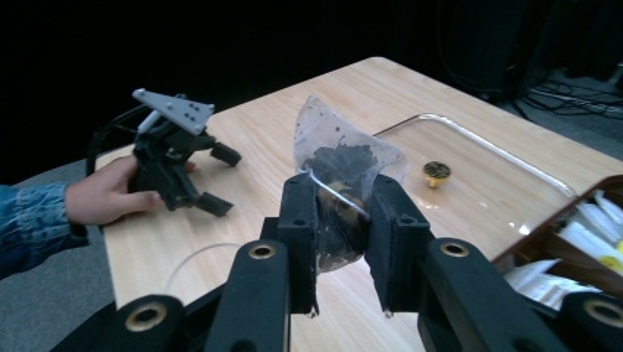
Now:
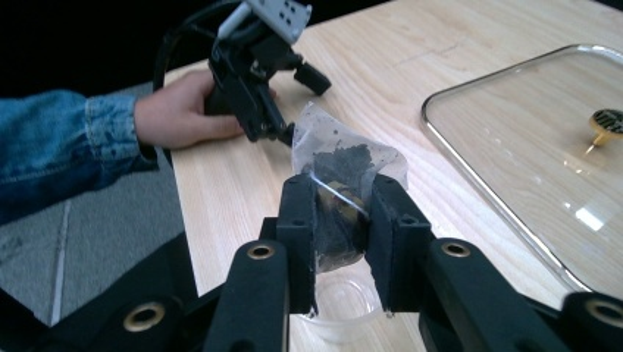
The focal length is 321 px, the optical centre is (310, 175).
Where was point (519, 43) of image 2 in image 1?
[386, 113]
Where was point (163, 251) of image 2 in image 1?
[96, 323]
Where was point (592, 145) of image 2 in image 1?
[430, 188]
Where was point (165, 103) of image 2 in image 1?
[91, 187]
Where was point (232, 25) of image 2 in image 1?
[149, 123]
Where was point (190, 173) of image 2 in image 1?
[121, 243]
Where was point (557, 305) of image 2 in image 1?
hidden
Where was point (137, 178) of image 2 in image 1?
[72, 256]
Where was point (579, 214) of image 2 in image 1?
hidden
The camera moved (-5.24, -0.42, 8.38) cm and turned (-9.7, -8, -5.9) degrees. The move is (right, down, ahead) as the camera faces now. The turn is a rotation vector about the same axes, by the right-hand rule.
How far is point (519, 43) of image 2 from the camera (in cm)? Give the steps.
Match in image 1: (386, 113)
Lens distortion: small
Without the rotation = (386, 113) rotated by (9.7, 8, 5.9) degrees = (450, 61)
Shift in x = 450 - 519 = -69 px
Pixels from centre = 450 - 310 = 140 px
Depth = (focal length * move right - pixels from centre * move ahead) / shift = (321 * (-5.24) - 140 * 8.38) / (-69) = (-1682.04 - 1173.2) / (-69) = -2855.24 / (-69) = 41.4 cm
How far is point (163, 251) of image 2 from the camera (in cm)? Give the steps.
Match in image 1: (96, 323)
Lens distortion: small
Without the rotation = (96, 323) rotated by (9.7, 8, 5.9) degrees = (155, 236)
Shift in y = 236 - 251 = -15 px
Pixels from centre = 236 - 175 = 61 px
Depth = (focal length * move down - pixels from centre * move ahead) / shift = (321 * (-0.42) - 61 * 8.38) / (-15) = (-134.82 - 511.18) / (-15) = -646 / (-15) = 43.1 cm
